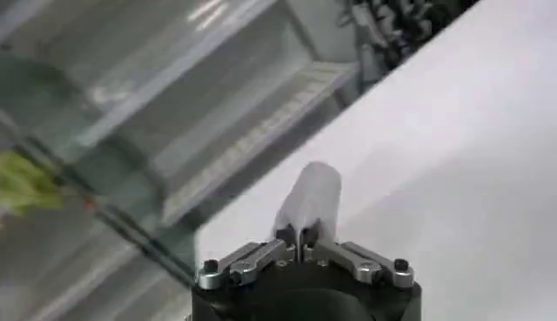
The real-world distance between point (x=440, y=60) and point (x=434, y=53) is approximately four centimetres.
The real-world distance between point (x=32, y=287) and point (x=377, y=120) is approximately one hundred sixty-two centimetres.
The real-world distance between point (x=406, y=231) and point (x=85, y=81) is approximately one hundred twenty-eight centimetres.
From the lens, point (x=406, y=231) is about thirty-five centimetres away.
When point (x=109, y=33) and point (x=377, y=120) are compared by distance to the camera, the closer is point (x=377, y=120).
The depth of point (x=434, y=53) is sixty-three centimetres.
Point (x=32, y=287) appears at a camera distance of one hundred twenty-eight centimetres.
